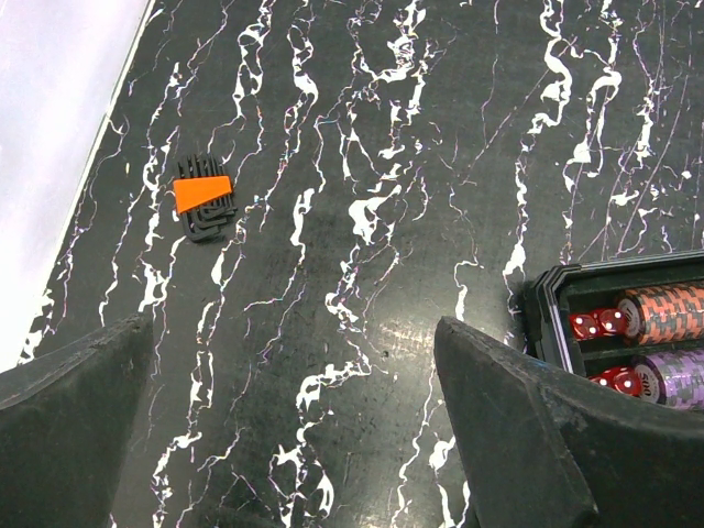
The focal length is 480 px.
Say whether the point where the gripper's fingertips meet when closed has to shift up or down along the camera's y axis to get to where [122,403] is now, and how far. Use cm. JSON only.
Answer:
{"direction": "down", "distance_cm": 1.8}

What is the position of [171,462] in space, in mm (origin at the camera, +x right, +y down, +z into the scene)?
(-141, 155, 354)

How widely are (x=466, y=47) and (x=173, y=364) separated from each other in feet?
1.244

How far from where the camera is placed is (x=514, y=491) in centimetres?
10.0

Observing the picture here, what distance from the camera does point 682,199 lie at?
1.331ft

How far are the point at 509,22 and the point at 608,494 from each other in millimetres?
468

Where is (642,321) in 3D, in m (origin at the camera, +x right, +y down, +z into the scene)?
(0.193, 0.039, 0.338)

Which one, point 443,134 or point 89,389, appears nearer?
point 89,389

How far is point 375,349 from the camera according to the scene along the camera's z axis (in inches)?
14.80

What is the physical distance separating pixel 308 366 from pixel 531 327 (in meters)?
0.171

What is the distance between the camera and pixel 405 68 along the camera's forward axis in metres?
0.439

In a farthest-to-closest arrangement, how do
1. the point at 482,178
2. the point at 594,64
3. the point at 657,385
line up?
the point at 594,64 > the point at 482,178 > the point at 657,385

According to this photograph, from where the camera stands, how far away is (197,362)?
373 mm

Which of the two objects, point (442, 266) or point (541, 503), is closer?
point (541, 503)

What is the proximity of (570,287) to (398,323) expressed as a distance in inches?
4.88

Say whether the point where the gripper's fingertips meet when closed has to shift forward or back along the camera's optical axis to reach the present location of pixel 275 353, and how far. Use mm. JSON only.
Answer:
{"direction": "forward", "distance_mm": 227}

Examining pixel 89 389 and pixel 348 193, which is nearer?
pixel 89 389

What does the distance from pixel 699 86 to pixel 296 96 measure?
1.119 feet

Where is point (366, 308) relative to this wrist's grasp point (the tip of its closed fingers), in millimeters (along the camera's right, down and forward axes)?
(30, 16, 236)

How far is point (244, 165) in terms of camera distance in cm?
41.6

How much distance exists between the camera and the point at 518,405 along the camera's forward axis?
0.098 m

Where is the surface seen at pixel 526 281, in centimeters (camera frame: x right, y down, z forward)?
(13.6, 1.4, 38.9)

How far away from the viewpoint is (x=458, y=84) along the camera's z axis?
43.4cm

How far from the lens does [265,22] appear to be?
454mm

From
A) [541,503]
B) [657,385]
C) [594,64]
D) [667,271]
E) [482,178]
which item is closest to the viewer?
[541,503]

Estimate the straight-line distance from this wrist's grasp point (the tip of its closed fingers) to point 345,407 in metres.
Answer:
0.236

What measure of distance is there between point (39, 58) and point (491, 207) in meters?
0.401
